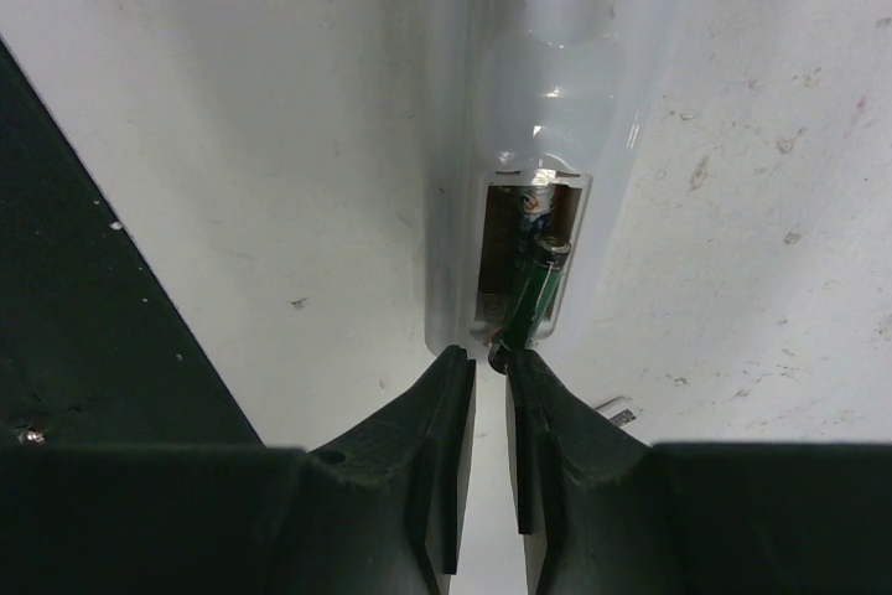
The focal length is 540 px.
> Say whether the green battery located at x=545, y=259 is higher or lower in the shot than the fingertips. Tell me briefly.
The green battery located at x=545, y=259 is higher in the shot.
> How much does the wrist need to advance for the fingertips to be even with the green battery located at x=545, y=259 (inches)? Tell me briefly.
Approximately 0.3 inches.
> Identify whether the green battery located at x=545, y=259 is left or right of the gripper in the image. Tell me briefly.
Right, no doubt.
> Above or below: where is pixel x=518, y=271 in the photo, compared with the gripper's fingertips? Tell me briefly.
Pixel x=518, y=271 appears above the gripper's fingertips in the photo.
